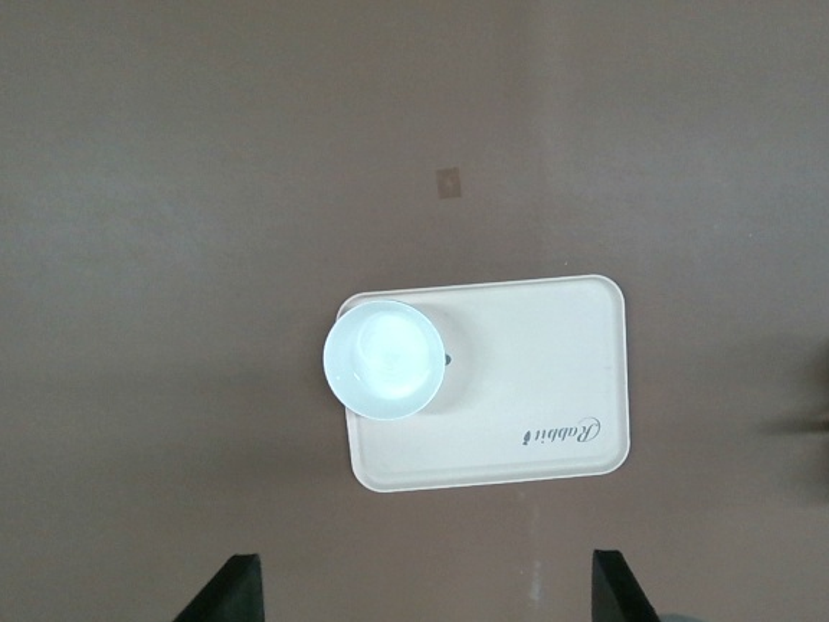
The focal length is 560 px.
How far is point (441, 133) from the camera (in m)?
0.573
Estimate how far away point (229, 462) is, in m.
0.618
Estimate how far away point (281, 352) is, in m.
0.602
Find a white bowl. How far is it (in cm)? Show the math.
Pixel: (384, 349)
Edge pixels: (324, 359), (445, 359)
Apparent span = 445 - 324 = 121 px
Actual span ≈ 11.9 cm
Distance = focal length · actual span / apparent span = 560 · 11.9 / 121 = 55.1 cm
